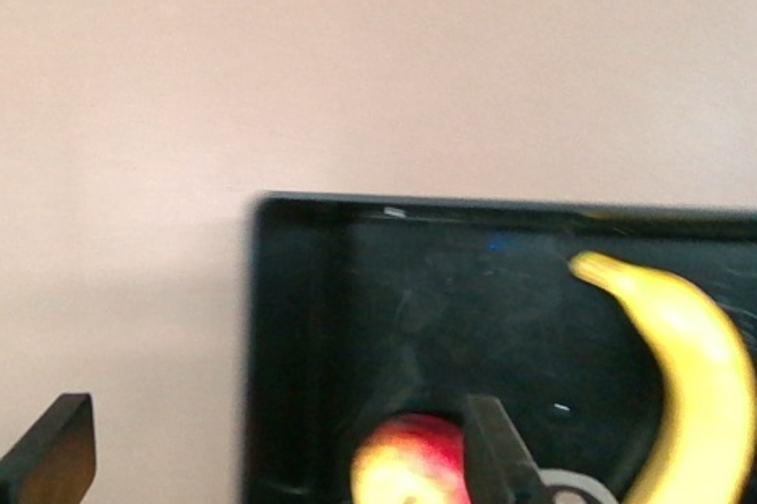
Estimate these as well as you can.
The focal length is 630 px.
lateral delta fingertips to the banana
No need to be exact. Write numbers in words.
Right by nineteen centimetres.

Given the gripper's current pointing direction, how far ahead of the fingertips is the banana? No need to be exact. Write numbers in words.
Thirteen centimetres.

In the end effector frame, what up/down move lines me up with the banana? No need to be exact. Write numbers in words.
Down by eight centimetres.

